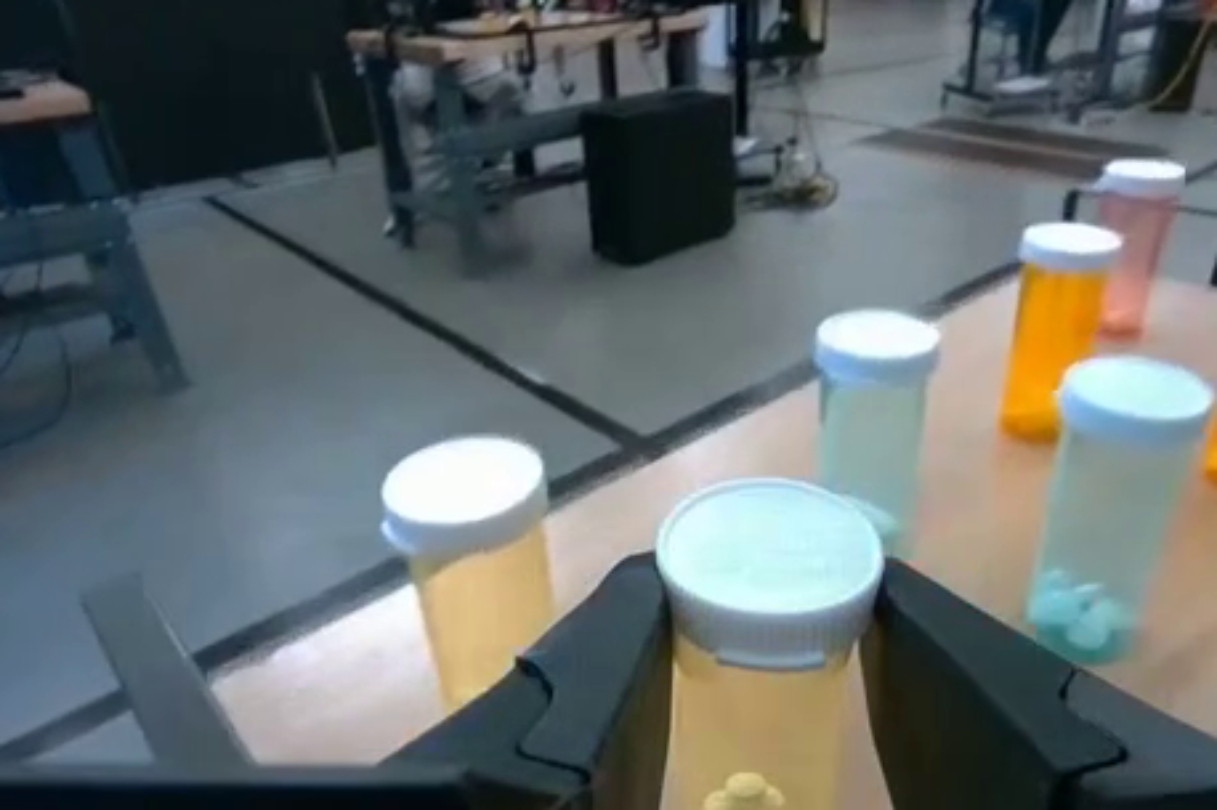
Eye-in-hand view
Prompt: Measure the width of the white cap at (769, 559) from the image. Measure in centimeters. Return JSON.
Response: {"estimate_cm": 2.5}

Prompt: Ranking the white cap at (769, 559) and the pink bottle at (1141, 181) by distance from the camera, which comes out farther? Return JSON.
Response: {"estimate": "pink bottle"}

